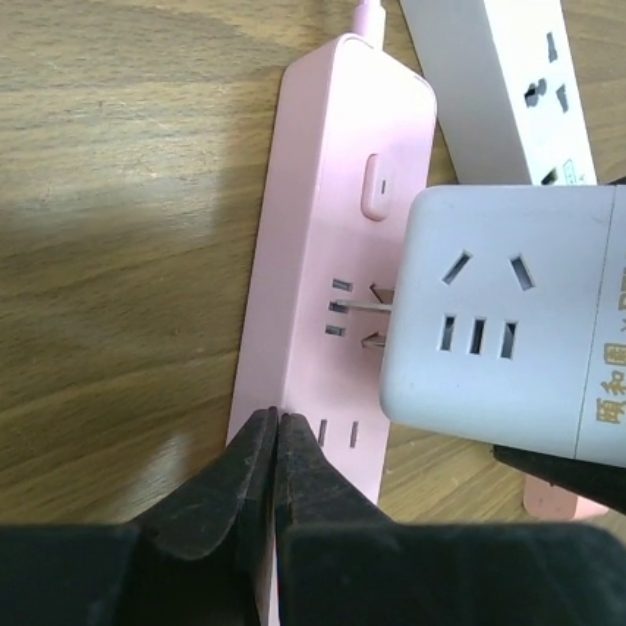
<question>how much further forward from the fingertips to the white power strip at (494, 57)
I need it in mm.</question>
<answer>116mm</answer>
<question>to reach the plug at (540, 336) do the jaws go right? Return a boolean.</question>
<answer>true</answer>
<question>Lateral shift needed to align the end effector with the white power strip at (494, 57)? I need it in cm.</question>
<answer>7.1cm to the right</answer>
